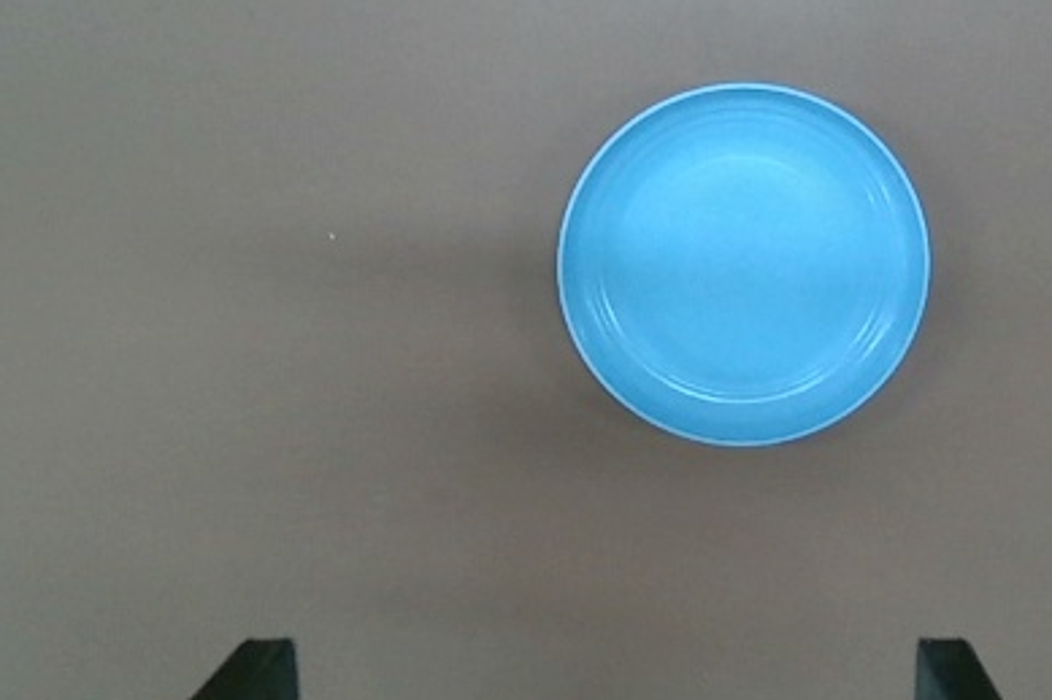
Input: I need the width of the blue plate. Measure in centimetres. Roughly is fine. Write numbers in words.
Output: Twenty centimetres.
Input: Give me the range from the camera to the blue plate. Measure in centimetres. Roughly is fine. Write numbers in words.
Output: Fifty-seven centimetres.
